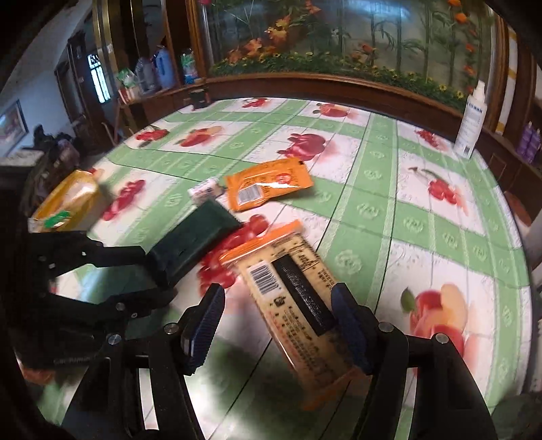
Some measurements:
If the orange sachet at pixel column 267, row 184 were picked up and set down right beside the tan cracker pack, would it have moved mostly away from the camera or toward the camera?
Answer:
toward the camera
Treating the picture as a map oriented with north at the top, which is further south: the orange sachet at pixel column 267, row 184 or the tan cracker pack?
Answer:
the tan cracker pack
